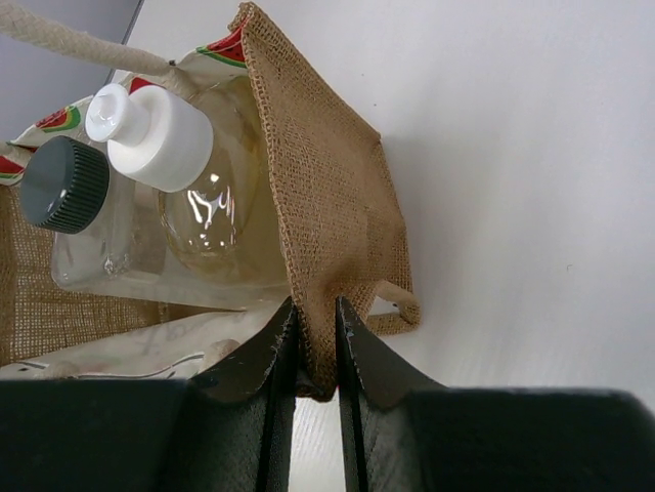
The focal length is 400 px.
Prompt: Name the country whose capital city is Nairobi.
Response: Kenya

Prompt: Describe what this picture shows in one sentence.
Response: A dark two-fingered gripper is at the edge of a brown woven bag with watermelon-patterned trim, which holds two clear bottles, one with a white cap and one with a dark cap, on a white surface.

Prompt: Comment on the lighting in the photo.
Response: The lighting is soft and fairly even, with a faint shadow beside the bag.

Prompt: The dark-capped bottle at [67, 185] is how far from the camera?
Response: Around 137mm.

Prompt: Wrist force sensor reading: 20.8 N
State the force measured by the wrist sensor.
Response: 20.8 N

